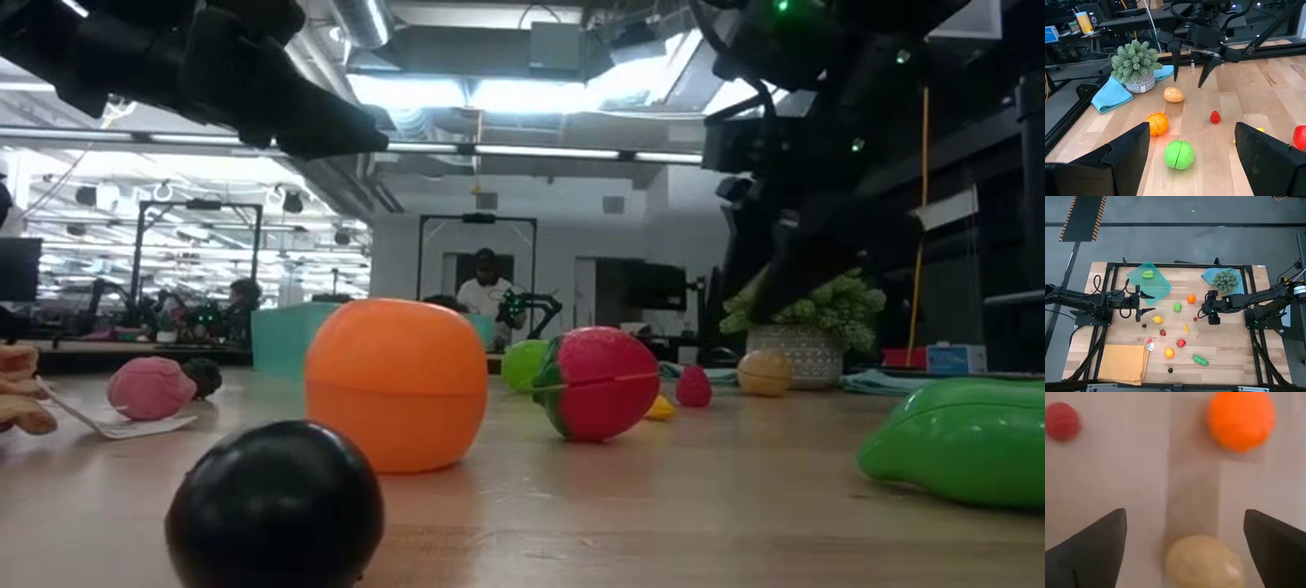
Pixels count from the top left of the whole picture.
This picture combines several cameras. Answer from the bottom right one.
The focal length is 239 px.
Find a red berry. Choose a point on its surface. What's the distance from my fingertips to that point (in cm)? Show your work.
Where the fingertips would meet: pixel (1181, 522), depth ≈ 10.9 cm
Red berry: pixel (1060, 421), depth ≈ 13.7 cm
Forward = object depth - fingertip depth = 13.7 - 10.9 = 2.8 cm
Right of the fingertips ≈ -6.7 cm
Down from the fingertips ≈ -5.3 cm
Distance = √(forward² + right² + down²) = √(2.8² + (-6.7)² + (-5.3)²) = 9.0 cm
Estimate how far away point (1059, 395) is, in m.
0.157
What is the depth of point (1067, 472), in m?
0.156
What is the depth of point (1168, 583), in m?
0.177
